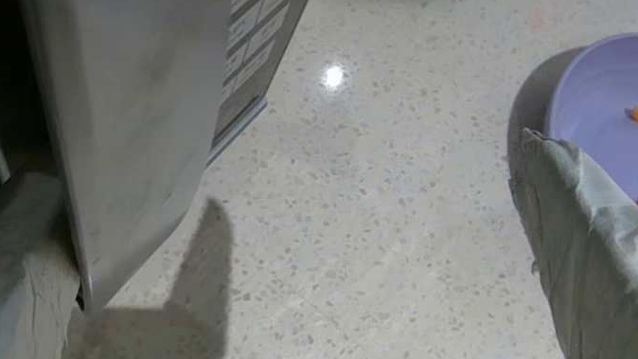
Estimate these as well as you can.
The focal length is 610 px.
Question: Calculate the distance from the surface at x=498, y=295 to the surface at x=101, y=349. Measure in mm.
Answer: ~187 mm

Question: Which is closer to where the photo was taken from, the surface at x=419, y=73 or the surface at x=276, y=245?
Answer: The surface at x=276, y=245 is nearer.

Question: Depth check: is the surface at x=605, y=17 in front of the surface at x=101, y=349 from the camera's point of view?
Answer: no

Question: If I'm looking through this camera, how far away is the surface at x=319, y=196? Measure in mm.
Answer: Roughly 300 mm from the viewpoint.

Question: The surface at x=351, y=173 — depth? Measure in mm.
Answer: Close to 311 mm.

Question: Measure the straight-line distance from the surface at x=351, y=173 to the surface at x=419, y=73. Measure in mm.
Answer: It comes to 80 mm.

